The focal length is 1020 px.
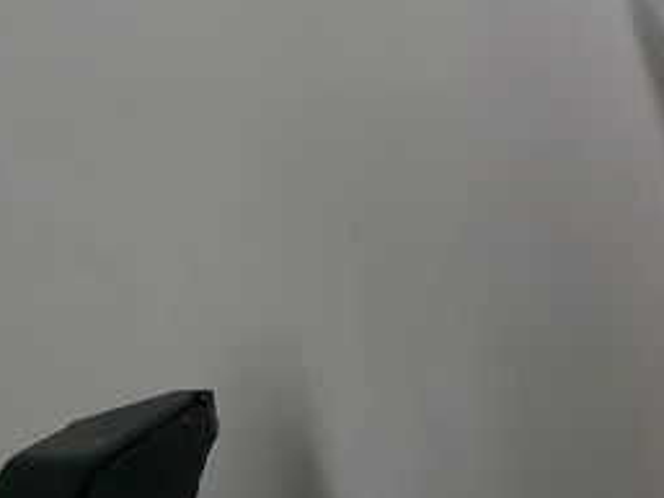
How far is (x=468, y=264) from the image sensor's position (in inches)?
5.58

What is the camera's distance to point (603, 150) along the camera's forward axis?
5.49 inches

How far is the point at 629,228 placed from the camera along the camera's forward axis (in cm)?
13.9

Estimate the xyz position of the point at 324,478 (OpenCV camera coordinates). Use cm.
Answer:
(-0.1, 3.2, 14.1)

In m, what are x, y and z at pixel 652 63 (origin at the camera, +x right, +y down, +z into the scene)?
(0.044, -0.025, 0.138)

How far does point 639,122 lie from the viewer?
0.454 ft

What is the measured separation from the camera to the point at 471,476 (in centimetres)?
14.0

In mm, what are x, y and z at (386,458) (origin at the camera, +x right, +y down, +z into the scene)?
(7, 29, 141)

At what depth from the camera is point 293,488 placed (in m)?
0.141

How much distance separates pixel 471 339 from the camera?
0.464 feet

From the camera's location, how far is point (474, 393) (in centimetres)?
14.1

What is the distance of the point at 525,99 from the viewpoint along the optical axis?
0.464ft
